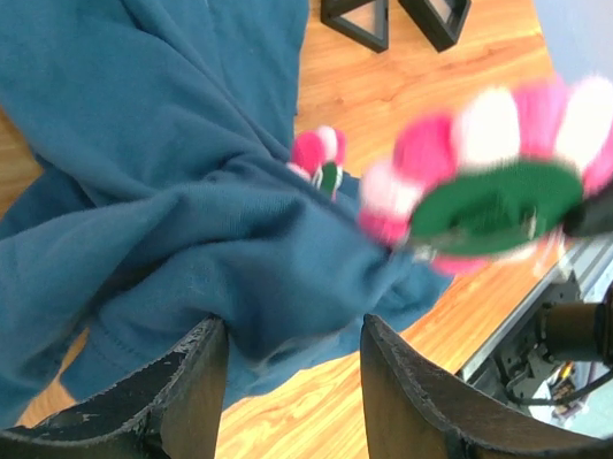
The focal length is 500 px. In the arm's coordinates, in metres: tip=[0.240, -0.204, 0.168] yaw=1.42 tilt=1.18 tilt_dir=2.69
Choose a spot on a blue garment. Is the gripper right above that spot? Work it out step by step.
Blue garment: at (166, 230)
Spot straight below the gripper: (294, 321)
Error right in the picture ≈ -0.033 m
Error up in the picture ≈ 0.027 m
Picture right, in the arm's axes = (cos(yaw), sin(yaw)) = (cos(1.42), sin(1.42)) = (0.150, 0.989)
Picture up, in the arm's axes = (-sin(yaw), cos(yaw)) = (-0.989, 0.150)
Move = error right · picture right + error up · picture up = -0.033 · (0.150, 0.989) + 0.027 · (-0.989, 0.150) = (-0.032, -0.029) m
Target = tip + move = (0.240, -0.204) + (-0.032, -0.029) = (0.208, -0.233) m
Distance to move = √((-0.032)² + (-0.029)²) = 0.043 m
Lined up (within 0.02 m)? 0.043 ≥ 0.02, so no
